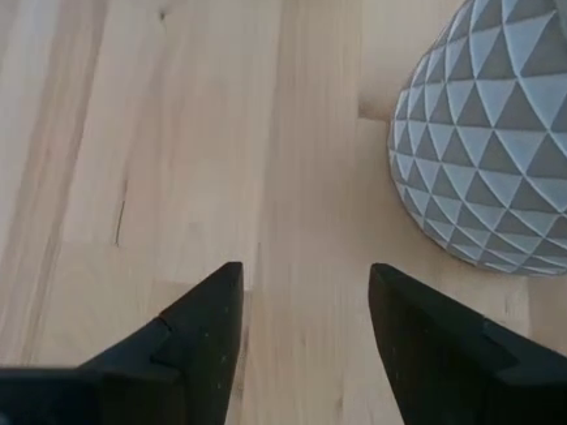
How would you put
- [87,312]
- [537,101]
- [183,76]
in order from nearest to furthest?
[537,101]
[87,312]
[183,76]

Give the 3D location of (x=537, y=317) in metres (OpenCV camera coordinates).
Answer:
(0.127, 0.052, 0.216)

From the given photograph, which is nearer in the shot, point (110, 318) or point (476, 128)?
point (476, 128)

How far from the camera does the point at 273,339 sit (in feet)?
0.653

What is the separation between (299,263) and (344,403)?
6.7 centimetres

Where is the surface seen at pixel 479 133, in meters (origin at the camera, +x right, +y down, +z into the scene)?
(0.067, -0.027, 0.148)

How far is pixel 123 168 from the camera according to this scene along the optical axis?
0.675 ft

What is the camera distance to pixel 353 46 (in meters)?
0.233

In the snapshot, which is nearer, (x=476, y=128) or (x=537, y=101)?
(x=537, y=101)

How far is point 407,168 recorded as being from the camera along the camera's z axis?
0.202 m

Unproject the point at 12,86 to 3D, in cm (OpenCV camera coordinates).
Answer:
(-13.7, -6.4, 20.8)

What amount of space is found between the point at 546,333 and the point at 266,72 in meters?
0.194

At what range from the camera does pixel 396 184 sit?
0.217 metres

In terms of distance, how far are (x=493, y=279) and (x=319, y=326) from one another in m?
0.092

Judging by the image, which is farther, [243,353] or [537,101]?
[243,353]

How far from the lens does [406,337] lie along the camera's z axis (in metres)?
0.079

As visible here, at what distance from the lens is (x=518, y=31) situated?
0.397 feet

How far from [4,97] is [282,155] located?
5.61 inches

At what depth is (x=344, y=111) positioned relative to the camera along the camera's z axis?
225 millimetres

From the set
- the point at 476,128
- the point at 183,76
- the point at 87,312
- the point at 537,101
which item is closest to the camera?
the point at 537,101

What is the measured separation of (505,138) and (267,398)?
0.145 metres

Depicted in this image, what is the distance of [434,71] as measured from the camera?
6.93 inches

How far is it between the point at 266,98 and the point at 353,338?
128 mm
